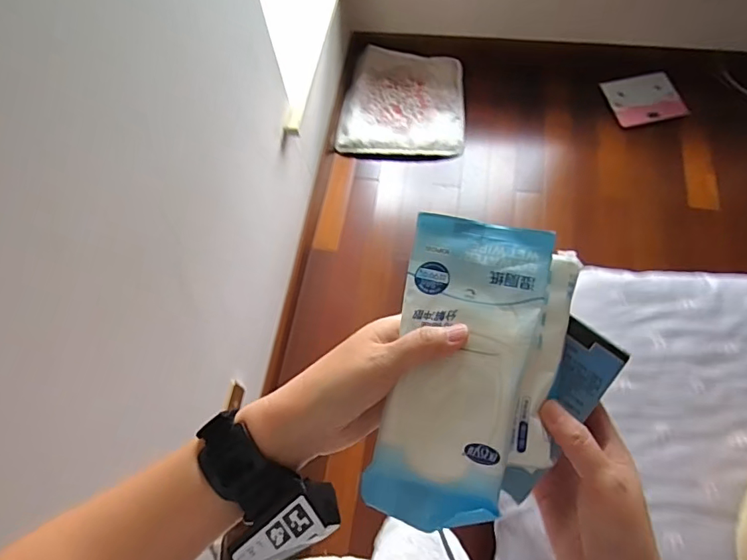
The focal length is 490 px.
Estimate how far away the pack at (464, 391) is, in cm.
31.3
